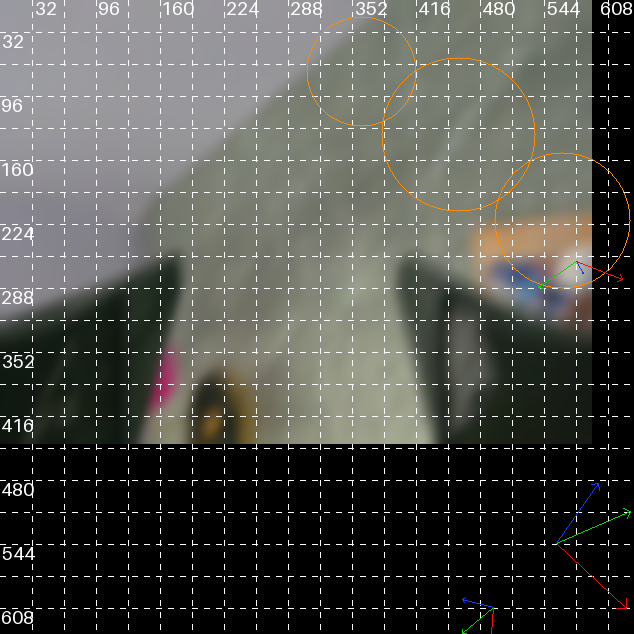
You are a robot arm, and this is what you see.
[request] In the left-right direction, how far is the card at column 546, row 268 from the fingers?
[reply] 23.2 cm right
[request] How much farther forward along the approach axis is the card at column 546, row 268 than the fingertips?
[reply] 9.9 cm
